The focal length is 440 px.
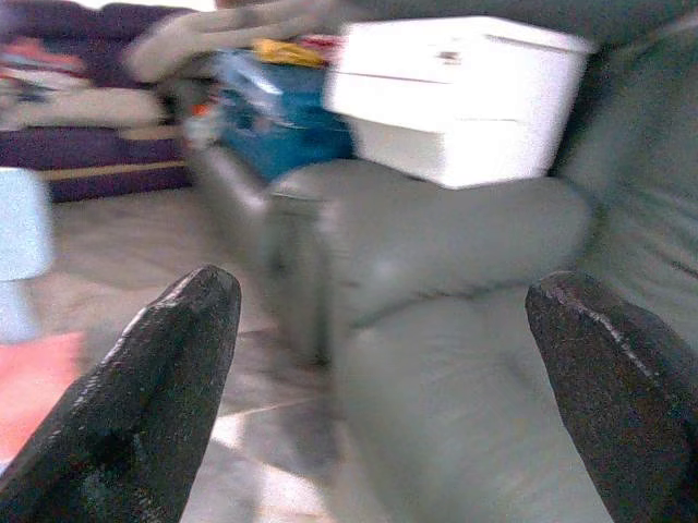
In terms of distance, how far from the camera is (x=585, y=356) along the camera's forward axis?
0.257ft

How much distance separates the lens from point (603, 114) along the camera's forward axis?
0.948 m

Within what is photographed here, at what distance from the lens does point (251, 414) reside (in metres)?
1.102

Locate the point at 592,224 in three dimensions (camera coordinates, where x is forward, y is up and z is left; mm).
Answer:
(902, 69, -491)

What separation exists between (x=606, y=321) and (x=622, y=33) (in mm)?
1038

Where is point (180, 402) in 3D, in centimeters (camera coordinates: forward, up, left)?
(6.9, -2.2, 2.6)

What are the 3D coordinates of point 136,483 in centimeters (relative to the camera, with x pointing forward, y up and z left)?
(6.0, -3.0, 2.9)

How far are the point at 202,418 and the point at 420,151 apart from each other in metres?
0.840

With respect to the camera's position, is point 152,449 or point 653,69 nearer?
point 152,449

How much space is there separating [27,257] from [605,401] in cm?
92.8

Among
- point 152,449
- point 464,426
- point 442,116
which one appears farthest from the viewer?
point 442,116

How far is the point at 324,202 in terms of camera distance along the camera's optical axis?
841mm

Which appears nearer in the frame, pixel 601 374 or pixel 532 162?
pixel 601 374

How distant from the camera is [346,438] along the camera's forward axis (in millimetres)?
1045

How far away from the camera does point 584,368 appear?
0.079 metres

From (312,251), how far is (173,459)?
34.89 inches

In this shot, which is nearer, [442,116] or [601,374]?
[601,374]

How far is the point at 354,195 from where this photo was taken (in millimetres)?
831

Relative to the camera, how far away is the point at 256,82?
1.128 m

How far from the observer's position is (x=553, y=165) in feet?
3.317

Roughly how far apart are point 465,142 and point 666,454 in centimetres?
77.8

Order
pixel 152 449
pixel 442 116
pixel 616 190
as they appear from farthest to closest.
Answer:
pixel 616 190
pixel 442 116
pixel 152 449

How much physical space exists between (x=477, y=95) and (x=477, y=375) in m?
0.453
